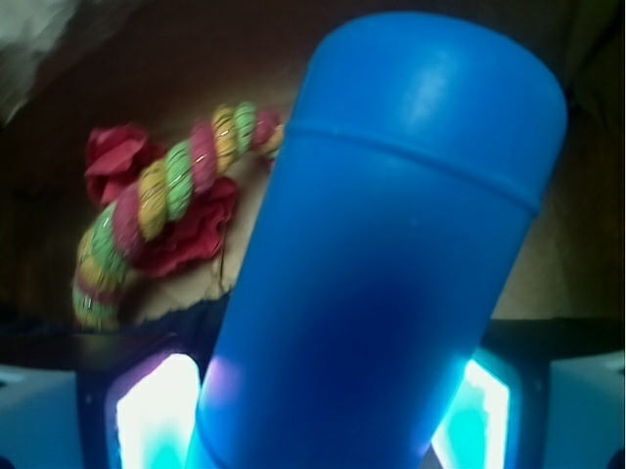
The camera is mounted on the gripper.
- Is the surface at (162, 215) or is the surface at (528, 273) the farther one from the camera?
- Comparing the surface at (528, 273) and the surface at (162, 215), the more distant object is the surface at (528, 273).
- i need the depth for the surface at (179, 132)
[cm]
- The distance from the camera to the surface at (179, 132) is 15.0 cm.
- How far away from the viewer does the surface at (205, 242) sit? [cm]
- The distance between the lens and the surface at (205, 242) is 14.3 cm.
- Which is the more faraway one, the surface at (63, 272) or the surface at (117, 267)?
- Between the surface at (63, 272) and the surface at (117, 267), the one lying at greater depth is the surface at (63, 272).
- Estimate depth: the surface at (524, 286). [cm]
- Along the camera's viewing axis, the surface at (524, 286) is 14.6 cm out.
